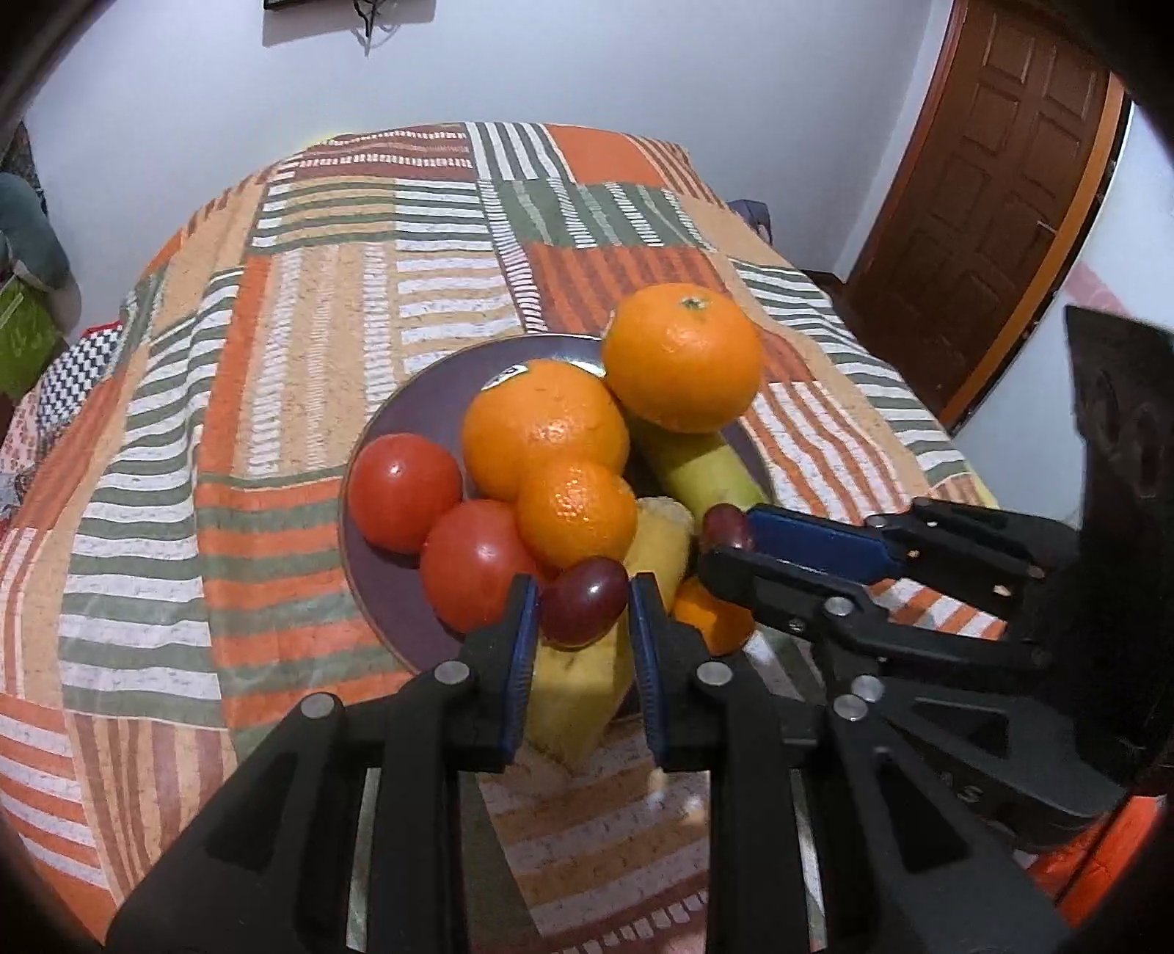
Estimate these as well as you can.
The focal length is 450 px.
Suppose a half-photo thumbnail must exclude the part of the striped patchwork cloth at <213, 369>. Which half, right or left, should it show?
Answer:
Right.
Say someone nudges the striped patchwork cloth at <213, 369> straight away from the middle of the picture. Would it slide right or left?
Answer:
Left.
